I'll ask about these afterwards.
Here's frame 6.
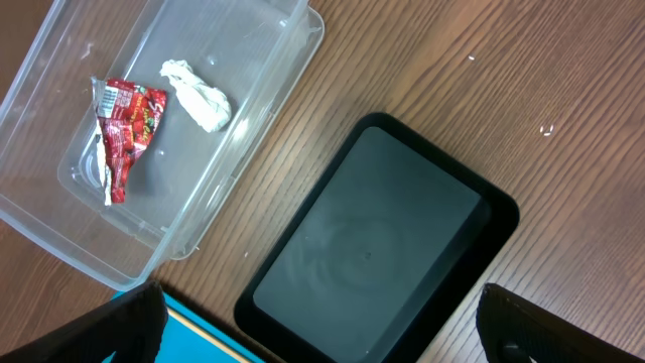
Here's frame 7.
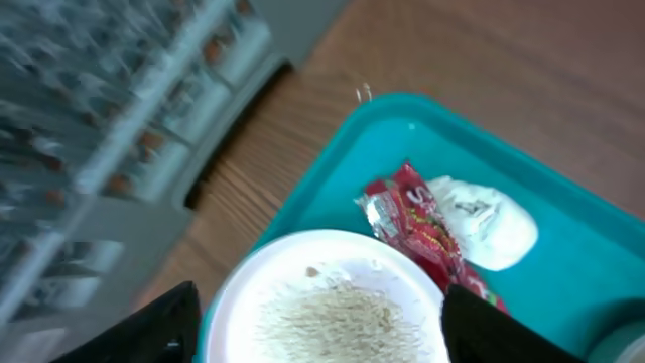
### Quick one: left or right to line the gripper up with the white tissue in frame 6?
left

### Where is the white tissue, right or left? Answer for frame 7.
right

